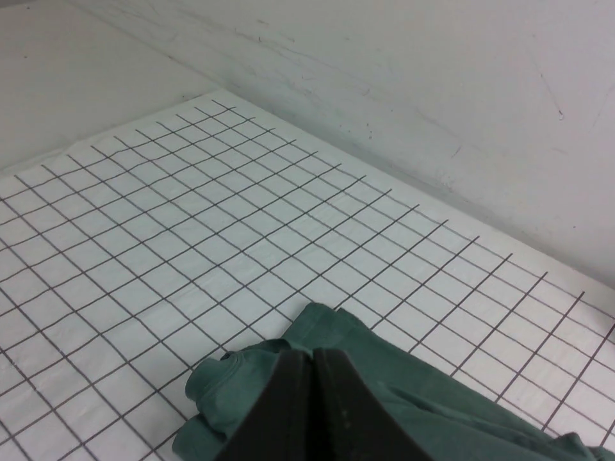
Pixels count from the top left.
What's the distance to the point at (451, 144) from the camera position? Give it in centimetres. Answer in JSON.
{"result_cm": 82.1}
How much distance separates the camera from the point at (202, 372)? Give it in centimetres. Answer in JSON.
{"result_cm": 51.9}
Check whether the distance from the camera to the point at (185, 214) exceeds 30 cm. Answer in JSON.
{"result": true}
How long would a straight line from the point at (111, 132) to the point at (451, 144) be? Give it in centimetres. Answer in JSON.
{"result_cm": 53.8}
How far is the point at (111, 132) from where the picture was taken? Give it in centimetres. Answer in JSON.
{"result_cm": 94.8}
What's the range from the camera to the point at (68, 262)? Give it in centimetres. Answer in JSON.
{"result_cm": 69.6}
